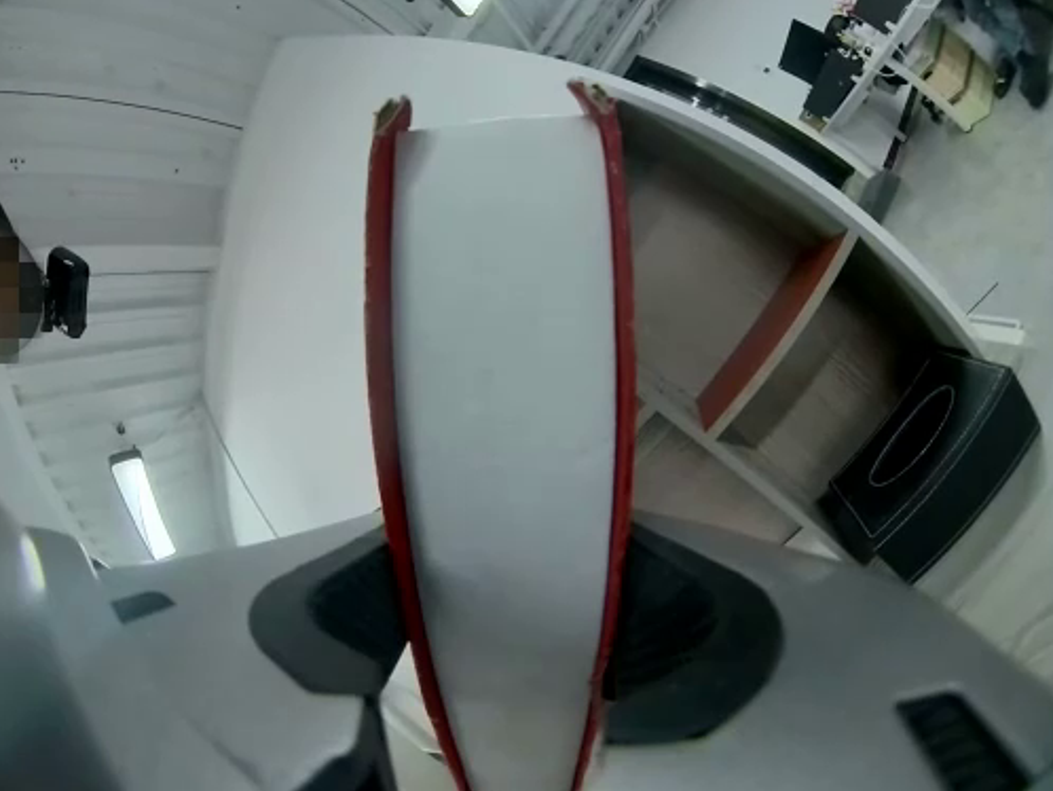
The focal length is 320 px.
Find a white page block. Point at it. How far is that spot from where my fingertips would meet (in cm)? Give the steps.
Where the fingertips would meet: pixel (492, 511), depth ≈ 10.7 cm
White page block: pixel (497, 440), depth ≈ 6.6 cm
Forward = object depth - fingertip depth = 6.6 - 10.7 = -4.1 cm
Right of the fingertips ≈ 0.4 cm
Down from the fingertips ≈ -3.6 cm
Straight-line distance = √(forward² + right² + down²) = √((-4.1)² + 0.4² + (-3.6)²) = 5.5 cm
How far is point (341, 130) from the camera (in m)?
0.646
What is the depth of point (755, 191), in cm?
27.4
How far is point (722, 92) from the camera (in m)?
2.169
